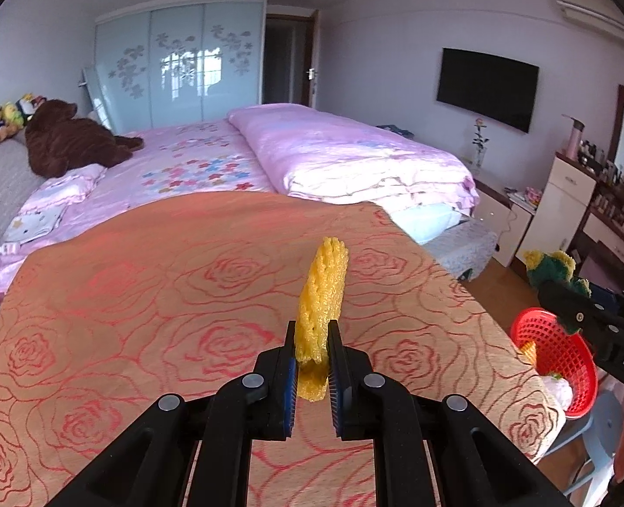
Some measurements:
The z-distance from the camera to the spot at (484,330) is 23.0 centimeters.
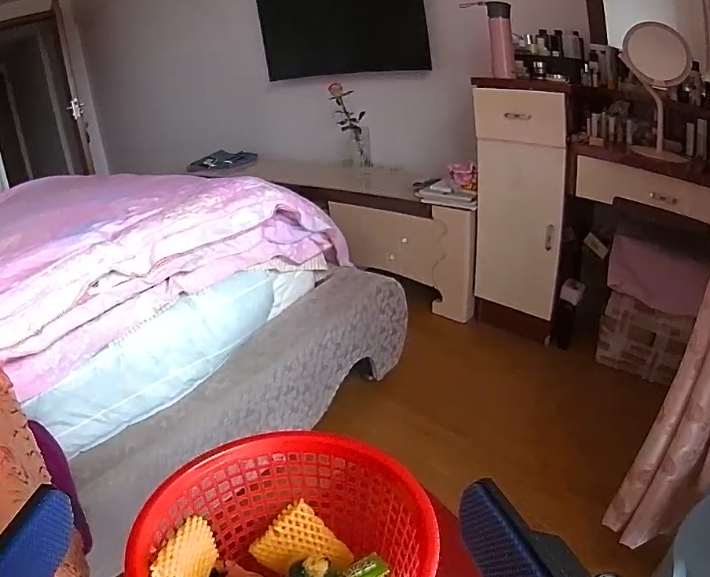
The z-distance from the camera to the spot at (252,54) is 229.6 centimeters.
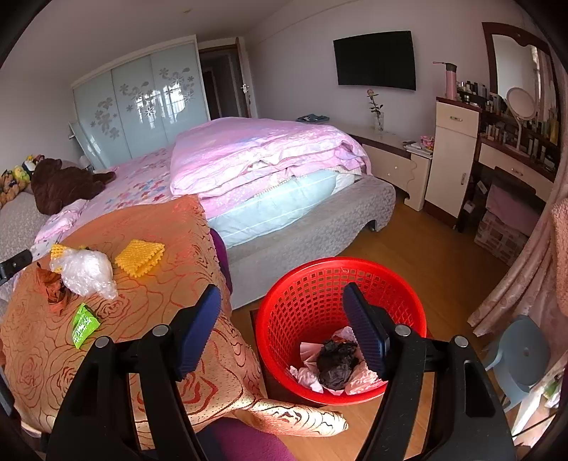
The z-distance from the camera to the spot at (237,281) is 80.4 centimeters.
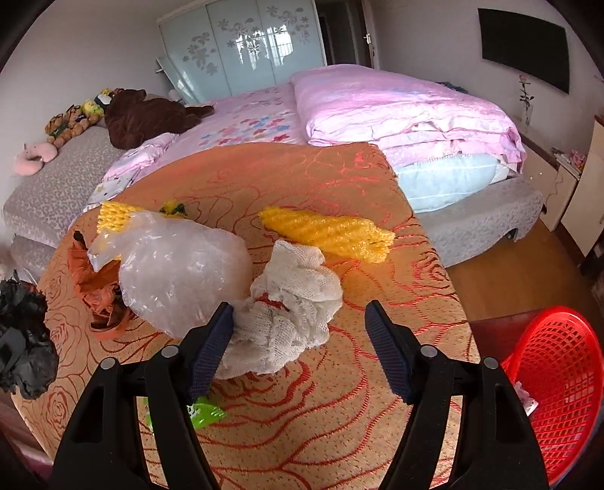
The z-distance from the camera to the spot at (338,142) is 53.0 centimeters.
